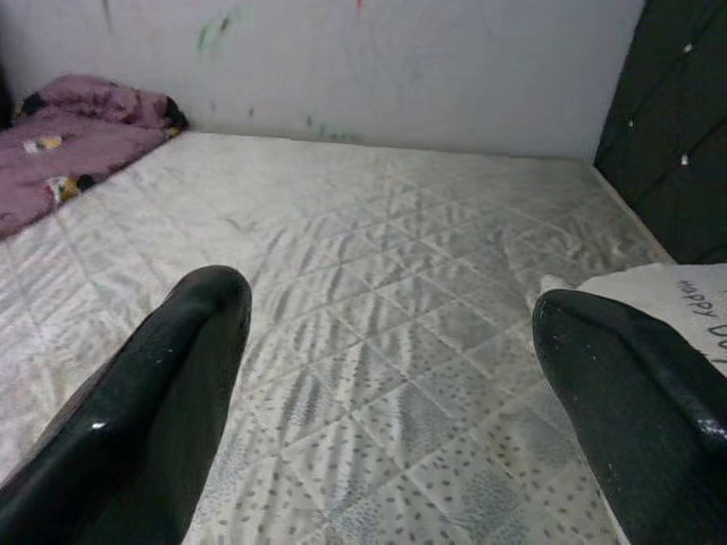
(1) Give an estimate of the distance between point (278, 324) and point (3, 368). I need it in inches.
Solution: Close to 14.6 in.
(2) Give me the range from the camera to point (3, 368). I need it in inches.
Solution: Looks like 24.4 in.
(3) How far away does point (626, 35) sit from the point where this was shot (inches)?
Solution: About 46.2 in.
(4) Could you estimate how far point (623, 184) is from the camera (inches)?
Solution: Its depth is about 45.0 in.
(5) Which of point (677, 66) and point (278, 324) is at the greater distance from the camera?
Solution: Point (677, 66) lies farther out.
(6) If you measured from the camera, would point (526, 219) or point (26, 320) be closer?
Solution: Point (26, 320) is the nearer one.
(7) How much distance lies between point (26, 320) and point (526, 219), point to point (inches)?
Solution: That's roughly 37.9 in.
